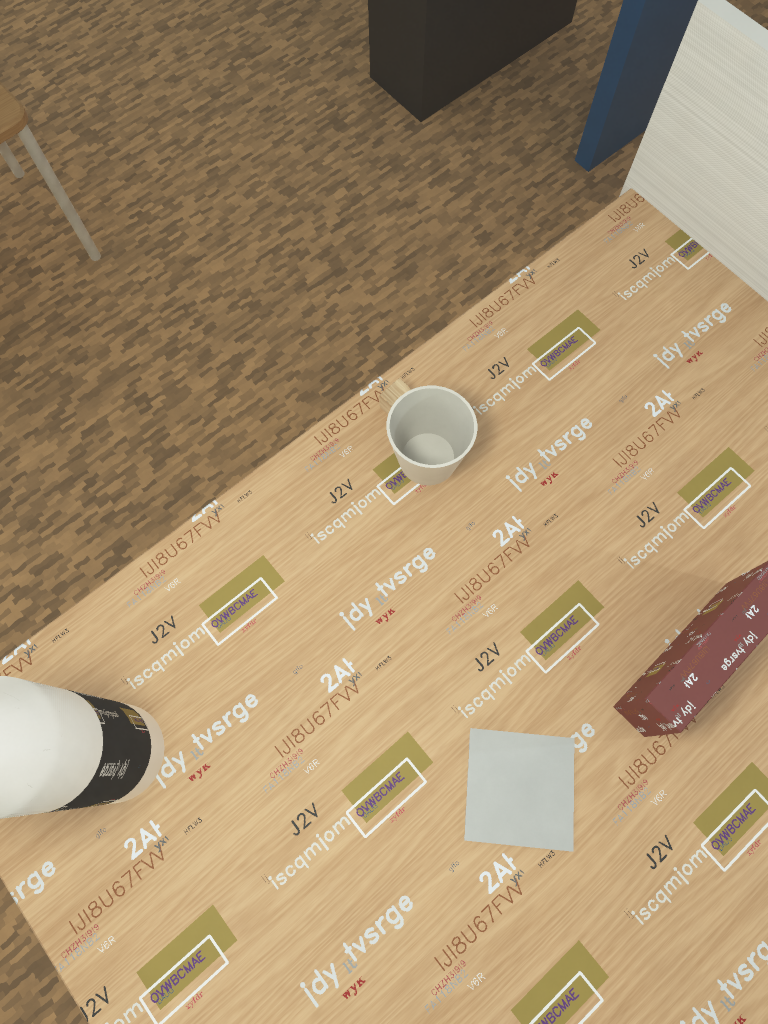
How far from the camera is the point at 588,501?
0.762 meters

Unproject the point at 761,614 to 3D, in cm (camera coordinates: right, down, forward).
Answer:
(32.3, 8.8, 62.9)

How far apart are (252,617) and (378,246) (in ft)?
4.985

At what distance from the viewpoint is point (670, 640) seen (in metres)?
0.714

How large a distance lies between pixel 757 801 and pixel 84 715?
583mm

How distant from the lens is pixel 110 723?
0.564 meters

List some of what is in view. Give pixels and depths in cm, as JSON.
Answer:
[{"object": "tile", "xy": [520, 790], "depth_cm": 66.8}]

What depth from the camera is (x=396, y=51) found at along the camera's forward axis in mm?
2012

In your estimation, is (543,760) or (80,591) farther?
(80,591)

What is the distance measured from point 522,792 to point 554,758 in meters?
0.043

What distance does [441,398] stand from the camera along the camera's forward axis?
72.9 cm

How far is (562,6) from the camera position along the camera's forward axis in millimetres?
2169

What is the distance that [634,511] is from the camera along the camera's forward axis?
2.487 ft

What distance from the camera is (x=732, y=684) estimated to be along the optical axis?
0.700m

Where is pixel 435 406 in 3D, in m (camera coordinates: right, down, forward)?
(0.052, -0.107, 0.742)

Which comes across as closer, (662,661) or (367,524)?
(662,661)

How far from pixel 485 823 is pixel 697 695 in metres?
0.218

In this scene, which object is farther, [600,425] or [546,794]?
[600,425]
